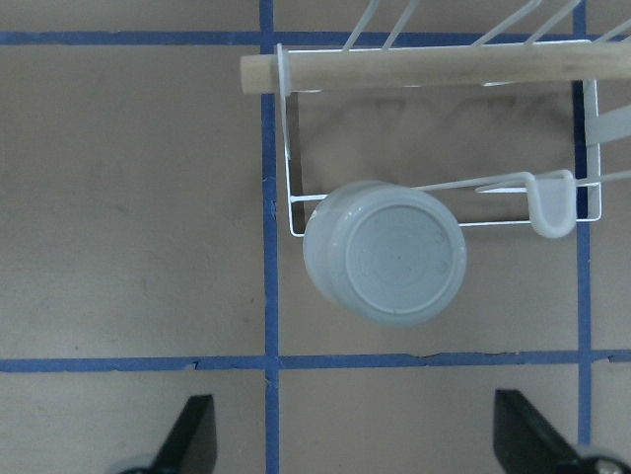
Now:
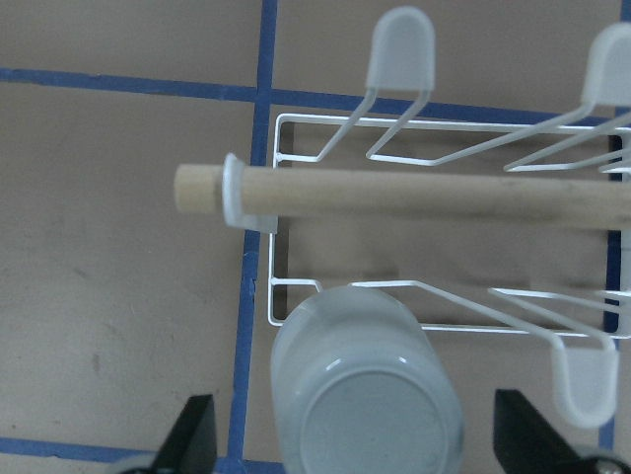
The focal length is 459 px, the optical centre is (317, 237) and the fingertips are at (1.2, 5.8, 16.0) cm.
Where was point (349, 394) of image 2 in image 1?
[379, 225]
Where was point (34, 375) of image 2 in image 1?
[90, 302]
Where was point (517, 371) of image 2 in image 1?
[505, 259]
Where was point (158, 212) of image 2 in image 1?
[183, 148]
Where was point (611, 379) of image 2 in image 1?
[571, 201]
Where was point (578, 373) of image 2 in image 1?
[546, 198]
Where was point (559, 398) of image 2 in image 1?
[534, 218]
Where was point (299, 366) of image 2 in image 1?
[337, 214]
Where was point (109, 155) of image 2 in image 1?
[136, 102]
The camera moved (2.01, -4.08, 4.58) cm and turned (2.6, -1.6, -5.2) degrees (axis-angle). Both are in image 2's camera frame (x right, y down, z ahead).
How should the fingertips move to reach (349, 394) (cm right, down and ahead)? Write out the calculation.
Same point in image 1: (379, 225)
Lens distortion: small
Corrected for the turn = (379, 225) rotated by (-2.6, 1.6, 5.2) degrees = (392, 252)
Disparity in y = 252 - 394 = -142 px
Pixels from centre = 252 - 237 = 15 px
Depth = (focal length * move down - pixels from centre * move ahead) / disparity = (459 * (-4.08) - 15 * 4.58) / (-142) = (-1872.72 - 68.7) / (-142) = -1941.42 / (-142) = 13.7 cm
Right of the camera = (x - centre x) * depth / focal length = (349 - 317) * 13.7 / 459 = 1.0 cm
Down from the camera = (y - centre y) * depth / focal length = (394 - 237) * 13.7 / 459 = 4.7 cm
Offset = (right, down, depth) - fingertips = (1.0, 4.7, 13.7) - (1.2, 5.8, 16.0) = (-0.2, -1.1, -2.3) cm
Between the fingers? maybe
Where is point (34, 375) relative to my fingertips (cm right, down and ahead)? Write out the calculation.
Same point in image 1: (90, 302)
Lens distortion: small
Corrected for the turn = (90, 302) rotated by (-2.6, 1.6, 5.2) degrees = (99, 302)
Disparity in y = 302 - 375 = -73 px
Pixels from centre = 302 - 237 = 65 px
Depth = (focal length * move down - pixels from centre * move ahead) / disparity = (459 * (-4.08) - 65 * 4.58) / (-73) = (-1872.72 - 297.7) / (-73) = -2170.42 / (-73) = 29.7 cm
Right of the camera: about -18.5 cm
Down from the camera: about 9.0 cm
Offset = (right, down, depth) - fingertips = (-18.5, 9.0, 29.7) - (1.2, 5.8, 16.0) = (-19.7, 3.2, 13.7) cm
Between the fingers? no
